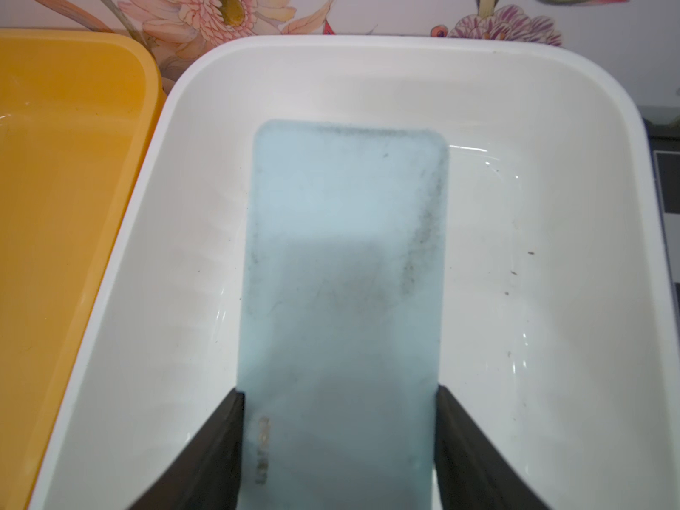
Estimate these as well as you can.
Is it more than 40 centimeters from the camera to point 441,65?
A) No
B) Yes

A)

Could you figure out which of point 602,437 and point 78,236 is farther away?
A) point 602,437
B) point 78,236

B)

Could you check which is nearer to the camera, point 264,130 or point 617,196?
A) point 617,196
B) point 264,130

B)

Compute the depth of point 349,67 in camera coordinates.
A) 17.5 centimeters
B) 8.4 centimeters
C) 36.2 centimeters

A)

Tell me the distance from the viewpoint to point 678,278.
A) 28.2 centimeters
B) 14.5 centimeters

B)

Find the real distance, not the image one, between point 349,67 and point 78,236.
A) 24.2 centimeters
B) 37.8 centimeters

A)

